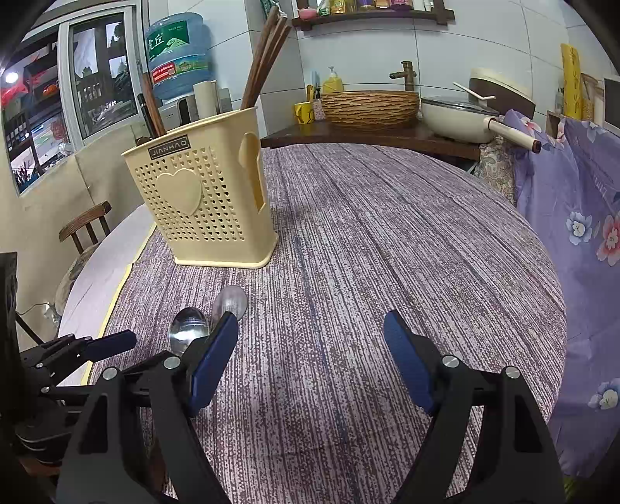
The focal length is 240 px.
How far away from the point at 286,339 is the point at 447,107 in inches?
28.55

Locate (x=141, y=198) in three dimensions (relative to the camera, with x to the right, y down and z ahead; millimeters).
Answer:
(-772, -242, 877)

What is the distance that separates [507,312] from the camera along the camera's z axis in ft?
0.509

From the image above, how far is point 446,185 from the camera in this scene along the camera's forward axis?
1.158ft

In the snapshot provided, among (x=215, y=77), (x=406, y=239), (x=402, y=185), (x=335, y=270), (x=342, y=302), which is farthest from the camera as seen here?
(x=215, y=77)

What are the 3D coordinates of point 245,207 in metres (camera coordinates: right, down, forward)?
(-0.058, -0.039, 0.207)

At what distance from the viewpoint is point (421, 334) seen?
162 millimetres

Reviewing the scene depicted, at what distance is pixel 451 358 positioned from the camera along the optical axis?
0.071 metres

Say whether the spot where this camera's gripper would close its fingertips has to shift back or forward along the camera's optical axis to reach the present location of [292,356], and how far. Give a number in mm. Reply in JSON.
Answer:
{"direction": "forward", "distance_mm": 36}

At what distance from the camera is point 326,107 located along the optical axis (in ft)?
2.445

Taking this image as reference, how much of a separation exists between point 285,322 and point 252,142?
0.162 meters

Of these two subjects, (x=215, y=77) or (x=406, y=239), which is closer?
(x=406, y=239)

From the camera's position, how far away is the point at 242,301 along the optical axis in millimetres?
196

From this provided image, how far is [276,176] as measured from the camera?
1.479 ft

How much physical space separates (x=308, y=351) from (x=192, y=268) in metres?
0.177

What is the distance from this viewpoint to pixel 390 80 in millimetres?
859

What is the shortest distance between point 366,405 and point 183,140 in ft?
0.789

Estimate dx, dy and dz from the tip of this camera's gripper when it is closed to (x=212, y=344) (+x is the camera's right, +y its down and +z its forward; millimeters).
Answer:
(-40, 2, -43)

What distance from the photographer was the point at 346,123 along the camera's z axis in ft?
2.427

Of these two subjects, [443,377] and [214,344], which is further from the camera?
[214,344]

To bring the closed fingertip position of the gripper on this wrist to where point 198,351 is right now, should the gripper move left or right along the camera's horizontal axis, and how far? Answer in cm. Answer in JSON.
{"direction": "left", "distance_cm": 4.5}

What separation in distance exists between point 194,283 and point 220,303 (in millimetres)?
56

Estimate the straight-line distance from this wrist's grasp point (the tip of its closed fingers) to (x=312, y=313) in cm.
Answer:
6.7

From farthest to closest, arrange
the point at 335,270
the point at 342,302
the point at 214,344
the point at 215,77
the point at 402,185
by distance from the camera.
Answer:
the point at 215,77 → the point at 402,185 → the point at 335,270 → the point at 342,302 → the point at 214,344

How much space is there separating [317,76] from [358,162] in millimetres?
868

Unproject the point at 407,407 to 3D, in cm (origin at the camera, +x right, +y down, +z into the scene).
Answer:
(6.3, 10.1, 12.1)

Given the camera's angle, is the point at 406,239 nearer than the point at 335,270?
No
